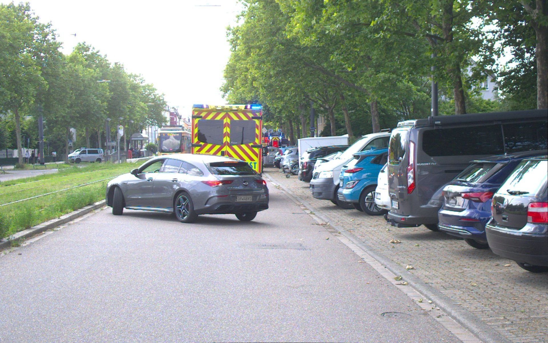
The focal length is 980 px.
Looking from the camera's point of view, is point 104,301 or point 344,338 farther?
point 104,301

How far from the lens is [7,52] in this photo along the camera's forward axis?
71.7 meters

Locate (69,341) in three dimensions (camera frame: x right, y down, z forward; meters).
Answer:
(-1.62, 1.37, 7.83)

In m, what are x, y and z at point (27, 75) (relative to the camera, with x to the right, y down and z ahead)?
(-18.92, -7.11, 75.55)

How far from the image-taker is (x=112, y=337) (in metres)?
8.06

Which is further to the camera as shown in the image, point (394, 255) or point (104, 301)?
point (394, 255)

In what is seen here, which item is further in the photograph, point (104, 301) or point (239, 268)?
point (239, 268)

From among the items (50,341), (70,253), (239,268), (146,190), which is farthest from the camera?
(146,190)

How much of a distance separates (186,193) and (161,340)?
42.7 feet

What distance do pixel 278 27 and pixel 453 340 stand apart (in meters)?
51.2

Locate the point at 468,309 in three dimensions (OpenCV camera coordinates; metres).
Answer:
(1.91, 1.36, 9.49)

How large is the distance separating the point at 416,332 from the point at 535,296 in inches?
83.4

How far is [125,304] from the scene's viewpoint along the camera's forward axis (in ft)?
32.0

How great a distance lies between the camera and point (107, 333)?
8.28 m

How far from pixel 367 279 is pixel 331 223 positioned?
904 cm

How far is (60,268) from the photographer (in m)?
12.5

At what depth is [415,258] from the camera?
13980mm

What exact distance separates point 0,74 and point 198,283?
64.4 m

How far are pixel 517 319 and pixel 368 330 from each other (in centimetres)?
140

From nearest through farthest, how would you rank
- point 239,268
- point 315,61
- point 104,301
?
point 104,301
point 239,268
point 315,61

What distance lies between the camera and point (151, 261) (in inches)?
530

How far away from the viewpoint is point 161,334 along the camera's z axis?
8299 millimetres

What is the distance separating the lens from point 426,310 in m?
9.74
